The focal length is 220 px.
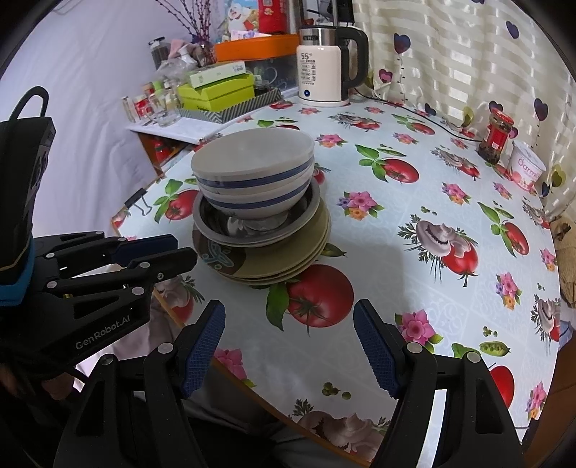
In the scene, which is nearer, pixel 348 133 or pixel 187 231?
pixel 187 231

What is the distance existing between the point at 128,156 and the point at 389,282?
1.21 meters

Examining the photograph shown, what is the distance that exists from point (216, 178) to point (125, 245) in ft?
0.28

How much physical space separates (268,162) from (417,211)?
209 mm

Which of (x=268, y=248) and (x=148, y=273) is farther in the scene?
(x=268, y=248)

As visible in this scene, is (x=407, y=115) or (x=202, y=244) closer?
(x=202, y=244)

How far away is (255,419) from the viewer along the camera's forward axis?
0.23 meters

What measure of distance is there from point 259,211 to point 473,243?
28.1cm

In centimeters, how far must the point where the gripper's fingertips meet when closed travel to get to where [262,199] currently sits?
8.2

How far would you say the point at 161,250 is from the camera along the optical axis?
15.8 cm

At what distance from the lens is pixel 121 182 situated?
87.4cm

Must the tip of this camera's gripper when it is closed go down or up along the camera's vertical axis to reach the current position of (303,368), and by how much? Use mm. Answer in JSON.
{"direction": "down", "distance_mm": 72}

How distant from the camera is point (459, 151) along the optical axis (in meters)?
0.36

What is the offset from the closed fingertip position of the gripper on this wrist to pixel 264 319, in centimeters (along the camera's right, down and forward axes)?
(-2.3, 3.5, 7.3)

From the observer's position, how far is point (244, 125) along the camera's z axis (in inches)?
18.12

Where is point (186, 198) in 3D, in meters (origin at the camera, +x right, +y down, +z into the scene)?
(-0.162, -0.074, 0.324)

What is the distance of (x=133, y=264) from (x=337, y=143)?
382 mm

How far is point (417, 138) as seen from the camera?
1.273 feet

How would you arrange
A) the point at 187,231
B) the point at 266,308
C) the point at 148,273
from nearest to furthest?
the point at 148,273
the point at 266,308
the point at 187,231

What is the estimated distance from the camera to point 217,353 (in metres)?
0.18

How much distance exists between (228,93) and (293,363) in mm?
620

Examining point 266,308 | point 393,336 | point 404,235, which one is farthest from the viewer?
point 404,235

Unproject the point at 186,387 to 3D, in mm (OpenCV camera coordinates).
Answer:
(-36, 50, 60)

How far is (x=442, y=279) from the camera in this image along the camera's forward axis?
0.20m

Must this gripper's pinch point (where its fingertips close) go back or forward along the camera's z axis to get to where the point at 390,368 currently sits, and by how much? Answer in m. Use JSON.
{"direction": "back", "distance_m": 0.062}

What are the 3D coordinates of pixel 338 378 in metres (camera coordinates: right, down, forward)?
(0.044, 0.115, 0.163)

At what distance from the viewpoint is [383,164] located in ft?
1.08
